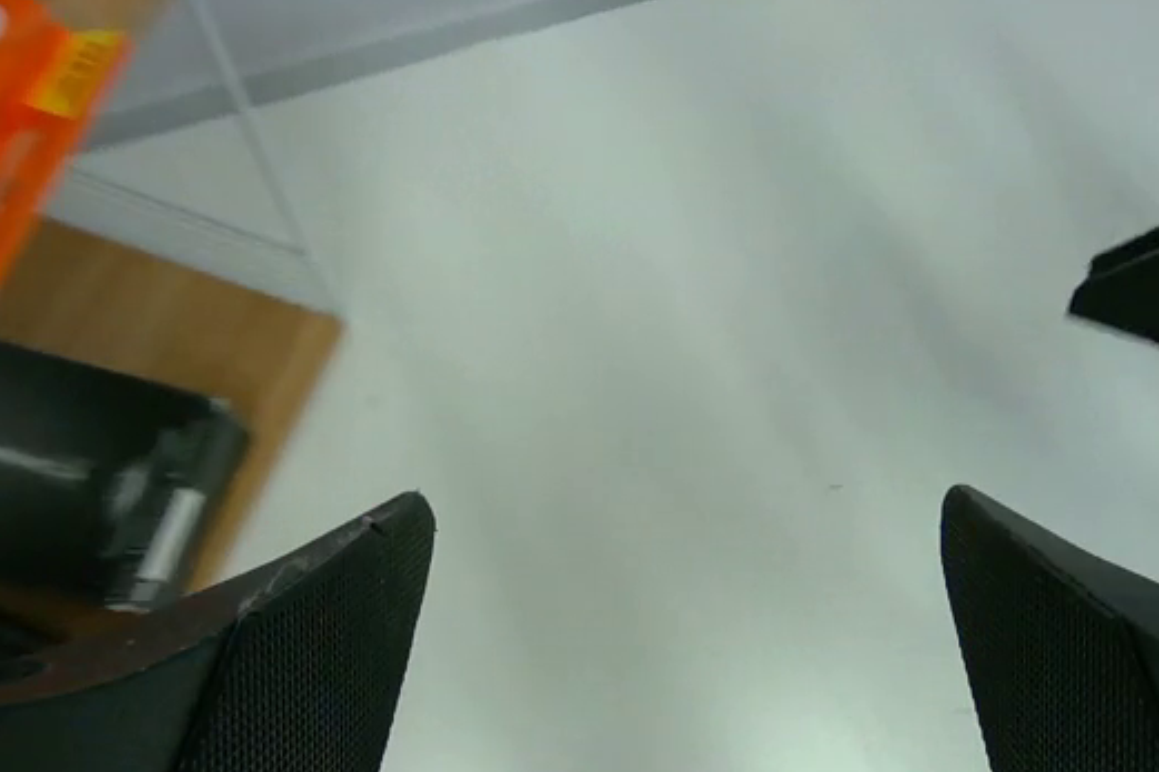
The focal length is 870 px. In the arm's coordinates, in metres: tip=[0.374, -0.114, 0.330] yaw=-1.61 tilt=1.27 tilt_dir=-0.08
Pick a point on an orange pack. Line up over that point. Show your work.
Orange pack: pixel (38, 74)
Where the gripper would land: (590, 675)
Gap right in the image: about -0.151 m
Gap up in the image: about 0.114 m
Image right, in the arm's axes = (cos(yaw), sin(yaw)) = (cos(-1.61), sin(-1.61)) = (-0.039, -0.999)
Image up, in the arm's axes = (-sin(yaw), cos(yaw)) = (0.999, -0.039)
Move = gap right * image right + gap up * image up = -0.151 * (-0.039, -0.999) + 0.114 * (0.999, -0.039) = (0.120, 0.146) m
Goal = tip + move = (0.374, -0.114) + (0.120, 0.146) = (0.494, 0.032) m
Length of the move = sqrt(0.120^2 + 0.146^2) = 0.189 m
Already lined up (within 0.02 m)? 0.189 >= 0.02, so no
